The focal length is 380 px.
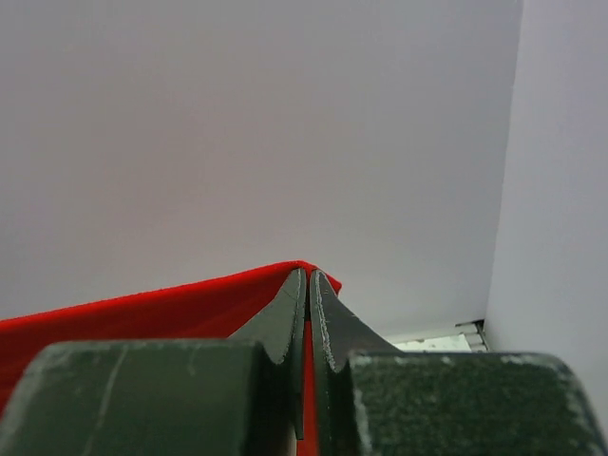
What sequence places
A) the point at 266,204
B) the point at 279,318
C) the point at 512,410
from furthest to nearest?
1. the point at 266,204
2. the point at 279,318
3. the point at 512,410

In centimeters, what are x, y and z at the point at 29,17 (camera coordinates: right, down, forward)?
(-37.9, -29.1, 49.8)

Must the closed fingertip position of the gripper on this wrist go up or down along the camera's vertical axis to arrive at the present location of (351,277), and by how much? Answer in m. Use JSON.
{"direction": "down", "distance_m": 0.072}

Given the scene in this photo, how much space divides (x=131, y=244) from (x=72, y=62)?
0.32m

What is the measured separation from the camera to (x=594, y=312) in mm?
453

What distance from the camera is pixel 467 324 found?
85.2cm

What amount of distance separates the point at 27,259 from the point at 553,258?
92.1 centimetres

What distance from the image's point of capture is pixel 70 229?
683mm

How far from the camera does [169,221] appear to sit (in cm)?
68.0

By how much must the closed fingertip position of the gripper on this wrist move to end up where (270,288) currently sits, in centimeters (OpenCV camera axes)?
(-1.6, 0.6, 1.2)

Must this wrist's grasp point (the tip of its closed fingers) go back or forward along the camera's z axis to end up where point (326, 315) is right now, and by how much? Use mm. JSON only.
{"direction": "back", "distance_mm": 53}

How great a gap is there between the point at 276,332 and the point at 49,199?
727 mm

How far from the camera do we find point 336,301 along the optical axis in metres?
0.11

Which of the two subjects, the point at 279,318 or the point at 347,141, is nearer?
the point at 279,318

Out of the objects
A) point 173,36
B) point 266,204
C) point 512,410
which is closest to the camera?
point 512,410

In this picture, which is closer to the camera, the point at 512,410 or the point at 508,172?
the point at 512,410

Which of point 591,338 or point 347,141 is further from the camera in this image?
point 347,141

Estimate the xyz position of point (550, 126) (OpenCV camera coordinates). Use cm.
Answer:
(31.5, -14.1, 48.8)

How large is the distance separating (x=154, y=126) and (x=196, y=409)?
0.63 metres

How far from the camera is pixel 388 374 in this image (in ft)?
0.11

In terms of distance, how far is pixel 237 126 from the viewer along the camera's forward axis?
1.925ft

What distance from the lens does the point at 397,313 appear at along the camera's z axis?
32.46 inches

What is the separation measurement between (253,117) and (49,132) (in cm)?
32.4

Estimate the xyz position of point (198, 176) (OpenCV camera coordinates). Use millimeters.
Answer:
(-192, -98, 631)

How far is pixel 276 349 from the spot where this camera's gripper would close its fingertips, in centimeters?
7.6

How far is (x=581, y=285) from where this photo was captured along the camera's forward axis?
471 millimetres

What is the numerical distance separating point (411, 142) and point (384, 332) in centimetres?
45.2
